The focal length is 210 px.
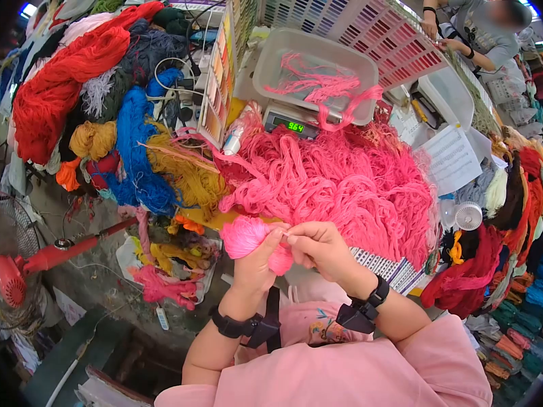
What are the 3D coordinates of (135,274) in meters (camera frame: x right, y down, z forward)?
(-0.878, 0.455, 1.080)

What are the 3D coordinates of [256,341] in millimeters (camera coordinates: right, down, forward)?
(-26, 223, 286)

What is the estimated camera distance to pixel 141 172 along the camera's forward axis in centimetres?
44.2

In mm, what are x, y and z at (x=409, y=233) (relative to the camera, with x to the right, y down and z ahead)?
(446, 96, 565)

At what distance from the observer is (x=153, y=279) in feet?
3.399

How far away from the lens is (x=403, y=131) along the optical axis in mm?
568

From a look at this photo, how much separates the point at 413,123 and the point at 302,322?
2.318 ft

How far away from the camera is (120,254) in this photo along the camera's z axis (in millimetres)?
1015

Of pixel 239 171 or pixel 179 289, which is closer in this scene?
pixel 239 171

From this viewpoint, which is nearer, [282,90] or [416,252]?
[282,90]

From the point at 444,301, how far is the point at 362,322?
806 millimetres

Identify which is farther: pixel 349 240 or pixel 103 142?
pixel 349 240

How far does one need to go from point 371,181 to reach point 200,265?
3.177ft

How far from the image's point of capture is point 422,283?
2.209 feet

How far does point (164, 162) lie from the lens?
1.444 feet

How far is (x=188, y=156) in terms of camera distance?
1.528 ft

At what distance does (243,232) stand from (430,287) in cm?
90.7

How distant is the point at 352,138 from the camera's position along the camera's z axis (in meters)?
0.507

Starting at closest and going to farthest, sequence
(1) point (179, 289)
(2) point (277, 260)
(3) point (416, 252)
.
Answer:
(2) point (277, 260)
(3) point (416, 252)
(1) point (179, 289)

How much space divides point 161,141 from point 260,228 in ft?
1.120

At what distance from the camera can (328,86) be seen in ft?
1.484

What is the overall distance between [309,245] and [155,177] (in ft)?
1.354

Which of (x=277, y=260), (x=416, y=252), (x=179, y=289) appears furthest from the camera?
(x=179, y=289)
